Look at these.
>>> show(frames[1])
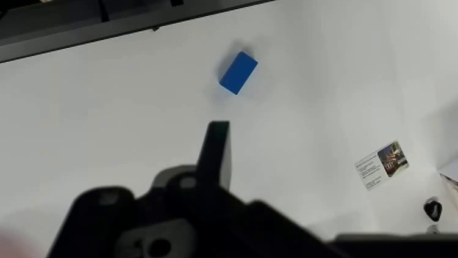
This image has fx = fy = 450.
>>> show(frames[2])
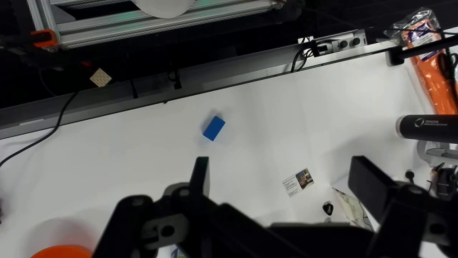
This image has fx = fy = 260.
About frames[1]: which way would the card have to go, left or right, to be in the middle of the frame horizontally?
left

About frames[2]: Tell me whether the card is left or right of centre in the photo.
right

